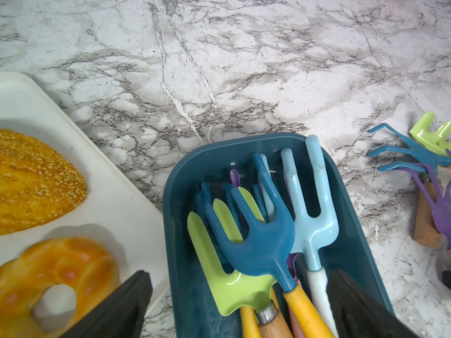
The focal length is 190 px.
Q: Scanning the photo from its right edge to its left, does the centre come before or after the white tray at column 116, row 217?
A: Before.
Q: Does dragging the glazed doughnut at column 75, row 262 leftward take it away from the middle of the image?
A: Yes.
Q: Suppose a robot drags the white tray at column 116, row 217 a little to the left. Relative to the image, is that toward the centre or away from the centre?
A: Away from the centre.
